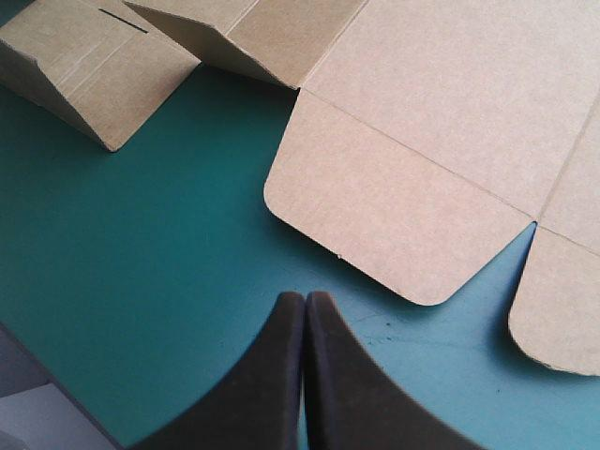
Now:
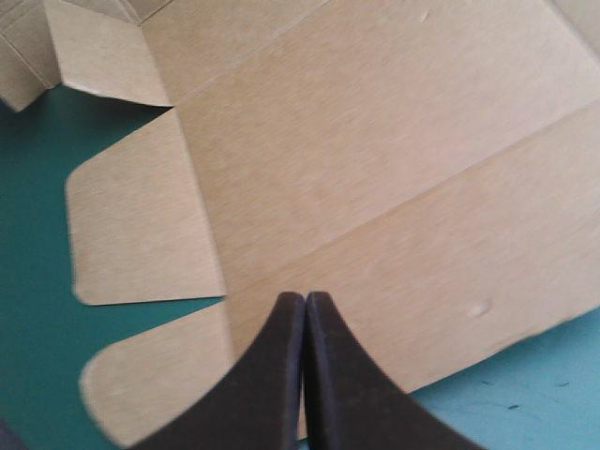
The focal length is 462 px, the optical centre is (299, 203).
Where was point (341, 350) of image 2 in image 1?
on the gripper
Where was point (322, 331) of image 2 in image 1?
on the gripper
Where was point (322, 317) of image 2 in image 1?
on the gripper
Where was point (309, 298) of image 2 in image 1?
on the gripper
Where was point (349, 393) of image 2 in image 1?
on the gripper
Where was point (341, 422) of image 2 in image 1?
on the gripper
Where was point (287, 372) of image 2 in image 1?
on the gripper
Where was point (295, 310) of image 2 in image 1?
on the gripper
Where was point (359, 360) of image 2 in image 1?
on the gripper
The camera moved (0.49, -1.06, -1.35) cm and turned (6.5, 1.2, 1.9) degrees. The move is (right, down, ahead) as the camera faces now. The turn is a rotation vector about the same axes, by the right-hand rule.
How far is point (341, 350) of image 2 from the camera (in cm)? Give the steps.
Same point in image 1: it moves with the camera, so can't triangulate
Depth: about 8.9 cm
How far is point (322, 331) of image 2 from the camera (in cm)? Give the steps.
Same point in image 1: it moves with the camera, so can't triangulate
Depth: about 9.6 cm
